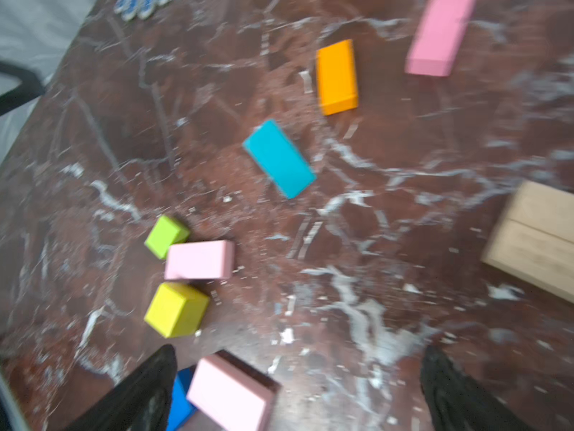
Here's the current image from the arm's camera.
Prompt: The yellow cube at pixel (178, 306) doesn't move. Which direction in the frame, up or down, does the pink bar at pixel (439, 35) have to travel to reach it?
Response: down

Prompt: Would a person carrying the yellow cube at pixel (178, 306) over to the pink bar have to move it toward the right or the left side of the photo?
Response: right

Prompt: To move the pink bar at pixel (439, 35) onto the spot where the blue cube at pixel (269, 147) is, which way and how far in camera left/right, up/down and forward/back? Measure in cm. Count right and down and forward as positive.
Response: -13.0, +7.7, +1.2

